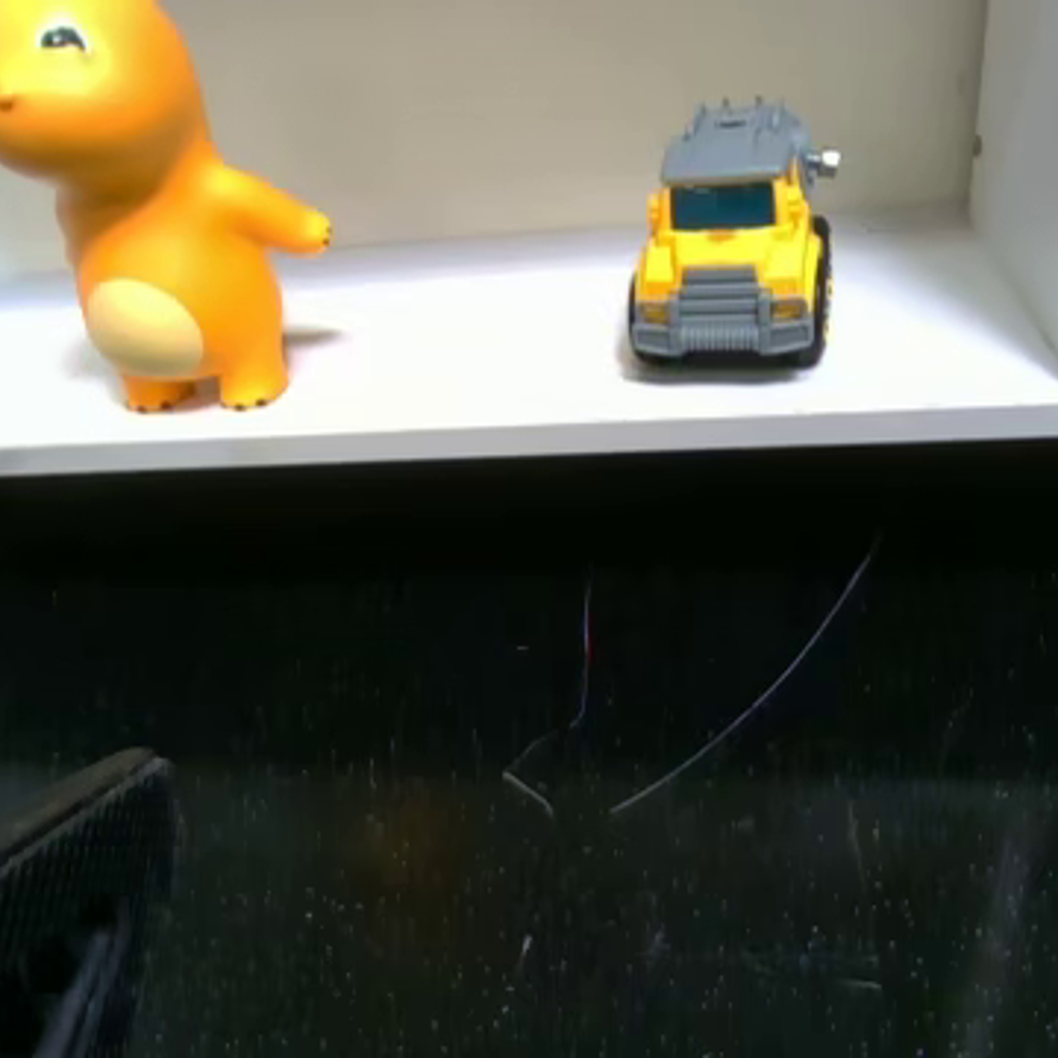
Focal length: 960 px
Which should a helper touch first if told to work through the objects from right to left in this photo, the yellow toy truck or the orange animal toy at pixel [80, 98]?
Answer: the yellow toy truck
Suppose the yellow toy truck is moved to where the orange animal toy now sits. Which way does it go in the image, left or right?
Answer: left
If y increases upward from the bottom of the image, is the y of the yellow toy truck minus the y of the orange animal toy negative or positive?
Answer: negative
